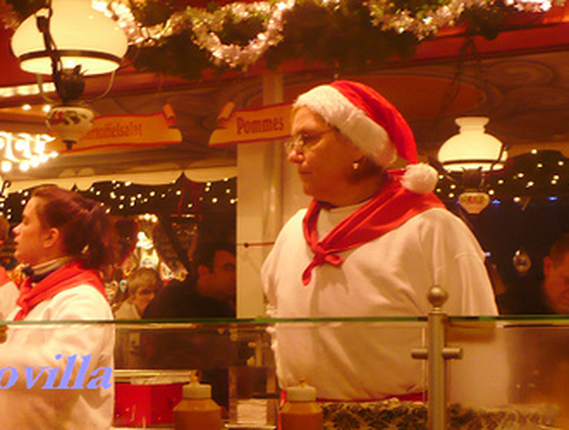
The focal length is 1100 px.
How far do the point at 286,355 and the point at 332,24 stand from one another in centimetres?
394

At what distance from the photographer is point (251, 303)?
23.1ft

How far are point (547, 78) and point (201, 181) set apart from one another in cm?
239

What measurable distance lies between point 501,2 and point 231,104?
6.94ft

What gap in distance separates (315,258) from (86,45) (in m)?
1.54

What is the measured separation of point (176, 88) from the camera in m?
7.34

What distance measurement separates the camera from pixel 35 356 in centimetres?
217

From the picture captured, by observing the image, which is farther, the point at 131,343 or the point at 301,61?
the point at 301,61

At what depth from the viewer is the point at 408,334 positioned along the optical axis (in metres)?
1.88

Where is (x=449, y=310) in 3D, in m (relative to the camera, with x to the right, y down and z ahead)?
(0.39, 0.23, 2.63)

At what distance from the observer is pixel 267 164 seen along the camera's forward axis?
7.21 m

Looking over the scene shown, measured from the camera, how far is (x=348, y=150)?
279cm

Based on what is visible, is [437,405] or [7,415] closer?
[437,405]

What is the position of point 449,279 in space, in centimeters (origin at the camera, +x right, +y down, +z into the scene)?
(38, 15, 259)

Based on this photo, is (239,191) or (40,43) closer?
(40,43)

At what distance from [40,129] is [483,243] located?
10.8 ft

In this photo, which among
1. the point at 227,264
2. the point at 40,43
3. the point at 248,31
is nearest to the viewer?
the point at 40,43

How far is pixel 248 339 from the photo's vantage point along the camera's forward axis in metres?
1.99

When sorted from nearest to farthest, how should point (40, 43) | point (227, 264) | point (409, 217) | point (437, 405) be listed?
point (437, 405)
point (409, 217)
point (40, 43)
point (227, 264)

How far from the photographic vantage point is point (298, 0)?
5791 millimetres

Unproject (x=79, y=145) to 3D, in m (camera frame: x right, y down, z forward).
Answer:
(-1.28, -0.44, 6.81)

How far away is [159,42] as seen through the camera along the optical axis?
6092mm

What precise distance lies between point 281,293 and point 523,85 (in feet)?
13.1
